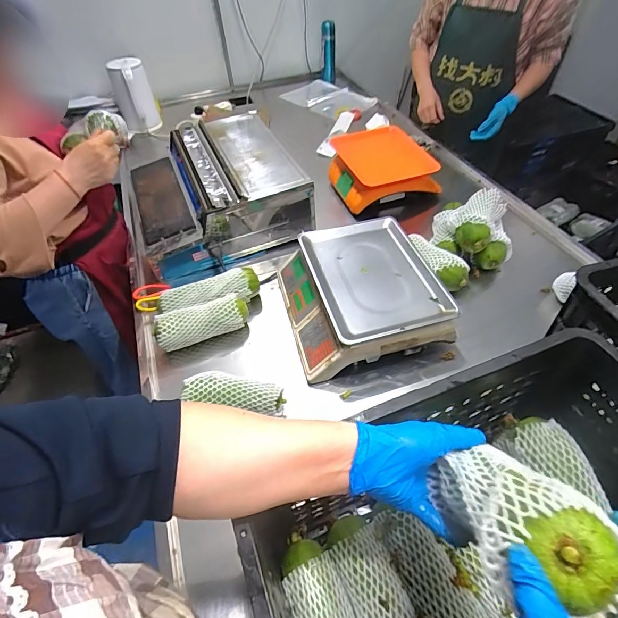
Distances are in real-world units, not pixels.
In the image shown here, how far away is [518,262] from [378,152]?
531 mm

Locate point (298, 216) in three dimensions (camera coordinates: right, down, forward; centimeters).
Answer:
(-3.0, -25.3, 105.6)

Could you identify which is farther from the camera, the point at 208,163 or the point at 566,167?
the point at 566,167

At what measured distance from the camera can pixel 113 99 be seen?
156.9 cm

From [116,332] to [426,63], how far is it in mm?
1398

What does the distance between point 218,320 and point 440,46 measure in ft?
3.961

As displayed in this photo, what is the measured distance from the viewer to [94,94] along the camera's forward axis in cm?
163.3

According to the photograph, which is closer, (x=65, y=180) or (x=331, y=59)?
(x=65, y=180)

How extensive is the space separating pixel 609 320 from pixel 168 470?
22.37 inches

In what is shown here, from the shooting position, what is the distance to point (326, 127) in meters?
1.557

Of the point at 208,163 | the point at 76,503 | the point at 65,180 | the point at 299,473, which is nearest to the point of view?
the point at 76,503

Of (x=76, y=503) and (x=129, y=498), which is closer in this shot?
(x=76, y=503)

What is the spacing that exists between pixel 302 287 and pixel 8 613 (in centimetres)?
71.9

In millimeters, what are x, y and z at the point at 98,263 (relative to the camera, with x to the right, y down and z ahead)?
(-526, -114, 962)

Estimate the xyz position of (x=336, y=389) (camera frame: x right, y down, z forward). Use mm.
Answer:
(57, 165, 792)

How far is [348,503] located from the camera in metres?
0.608

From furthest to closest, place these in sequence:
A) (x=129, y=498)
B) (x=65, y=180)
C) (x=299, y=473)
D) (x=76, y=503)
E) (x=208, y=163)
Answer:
(x=208, y=163) > (x=65, y=180) > (x=299, y=473) > (x=129, y=498) > (x=76, y=503)

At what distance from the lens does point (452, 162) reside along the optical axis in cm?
136.8

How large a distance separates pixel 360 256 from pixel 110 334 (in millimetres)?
732

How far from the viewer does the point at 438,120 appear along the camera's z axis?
1.363 meters

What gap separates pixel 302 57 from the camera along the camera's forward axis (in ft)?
6.281

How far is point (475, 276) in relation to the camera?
0.974 m

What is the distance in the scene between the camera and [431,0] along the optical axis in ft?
4.029
